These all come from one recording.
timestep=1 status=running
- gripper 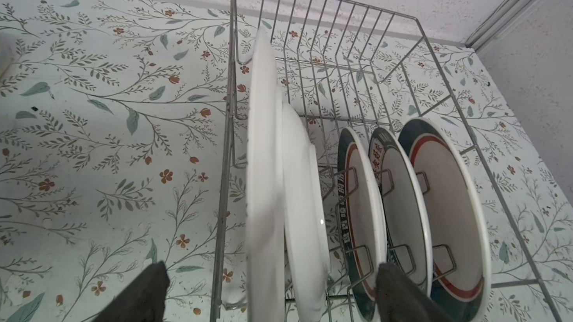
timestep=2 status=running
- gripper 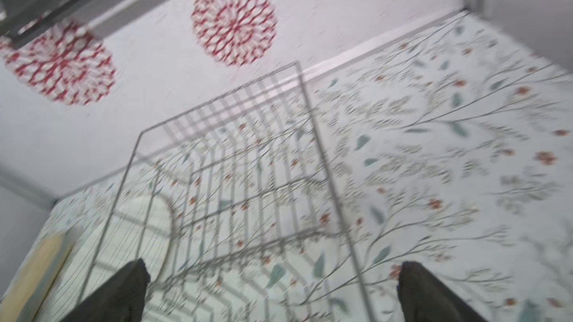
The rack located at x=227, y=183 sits 41.4 cm from the gripper's fingertips.
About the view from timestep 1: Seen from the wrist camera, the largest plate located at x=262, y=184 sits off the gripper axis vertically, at 0.6 cm up.
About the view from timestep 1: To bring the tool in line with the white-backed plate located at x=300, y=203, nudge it right.
